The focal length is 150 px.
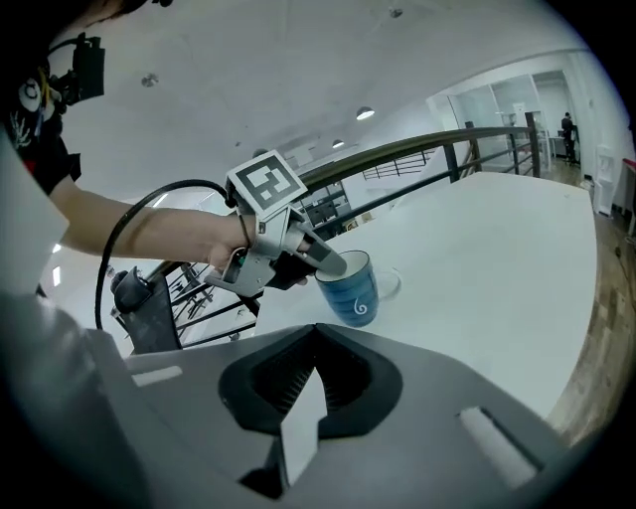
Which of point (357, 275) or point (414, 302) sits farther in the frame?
point (414, 302)

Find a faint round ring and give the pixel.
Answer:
(397,284)

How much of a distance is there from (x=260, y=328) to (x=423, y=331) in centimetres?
30.0

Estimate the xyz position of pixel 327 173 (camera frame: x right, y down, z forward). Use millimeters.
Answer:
(41, -325, 578)

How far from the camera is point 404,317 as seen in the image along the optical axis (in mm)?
190

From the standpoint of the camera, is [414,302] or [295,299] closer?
[414,302]

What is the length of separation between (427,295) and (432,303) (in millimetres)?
17

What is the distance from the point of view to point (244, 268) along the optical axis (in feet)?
0.501

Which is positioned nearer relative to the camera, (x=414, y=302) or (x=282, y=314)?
(x=414, y=302)

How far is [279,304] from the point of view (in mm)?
343

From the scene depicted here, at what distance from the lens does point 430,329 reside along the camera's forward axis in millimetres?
156

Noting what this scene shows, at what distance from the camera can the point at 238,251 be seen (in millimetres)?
153

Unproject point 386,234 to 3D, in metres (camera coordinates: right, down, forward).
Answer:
(0.203, -0.053, 0.420)

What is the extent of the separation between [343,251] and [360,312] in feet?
0.878

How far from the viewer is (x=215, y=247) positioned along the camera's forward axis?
0.486ft

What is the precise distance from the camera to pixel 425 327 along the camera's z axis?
0.162 metres

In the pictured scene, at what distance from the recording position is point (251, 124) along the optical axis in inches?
112.79

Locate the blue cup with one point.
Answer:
(353, 293)

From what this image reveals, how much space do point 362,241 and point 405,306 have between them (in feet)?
0.887
